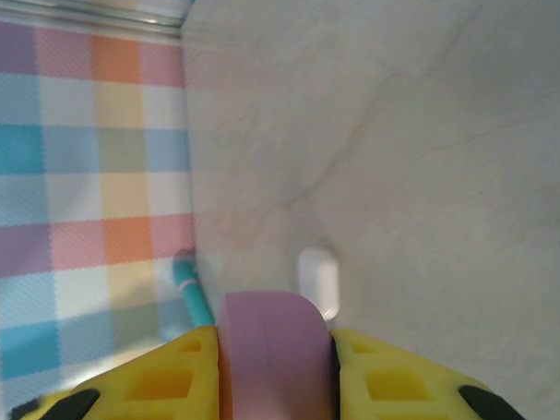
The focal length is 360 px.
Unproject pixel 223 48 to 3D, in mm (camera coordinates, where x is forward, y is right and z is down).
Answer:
(504, -79, -225)

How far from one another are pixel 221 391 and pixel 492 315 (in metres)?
0.17

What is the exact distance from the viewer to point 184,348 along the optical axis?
78 millimetres

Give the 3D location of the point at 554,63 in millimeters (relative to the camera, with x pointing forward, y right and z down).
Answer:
(160, 120, -64)

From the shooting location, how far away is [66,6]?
0.63 metres

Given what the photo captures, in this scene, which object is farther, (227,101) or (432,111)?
(227,101)

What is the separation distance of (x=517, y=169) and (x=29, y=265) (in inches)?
28.25

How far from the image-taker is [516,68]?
173 mm

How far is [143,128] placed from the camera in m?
0.71

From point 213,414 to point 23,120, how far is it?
2.415 ft

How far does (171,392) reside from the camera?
2.79 inches

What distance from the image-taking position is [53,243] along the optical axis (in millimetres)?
637

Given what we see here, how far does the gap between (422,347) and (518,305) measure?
7.2cm

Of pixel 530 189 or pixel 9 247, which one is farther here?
pixel 9 247

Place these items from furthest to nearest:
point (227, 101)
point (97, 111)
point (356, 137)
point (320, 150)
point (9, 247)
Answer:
point (97, 111), point (9, 247), point (227, 101), point (320, 150), point (356, 137)

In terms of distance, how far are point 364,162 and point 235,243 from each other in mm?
287

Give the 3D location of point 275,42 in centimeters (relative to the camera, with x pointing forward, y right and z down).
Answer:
(37.4, -0.5, -17.4)

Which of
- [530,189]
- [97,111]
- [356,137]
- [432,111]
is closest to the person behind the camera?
[530,189]

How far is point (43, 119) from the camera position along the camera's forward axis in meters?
0.64

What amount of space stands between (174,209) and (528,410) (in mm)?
665

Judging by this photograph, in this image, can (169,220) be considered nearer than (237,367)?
No

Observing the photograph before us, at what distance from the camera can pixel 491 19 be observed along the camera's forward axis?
18.2 centimetres

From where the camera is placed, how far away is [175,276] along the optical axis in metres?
0.71
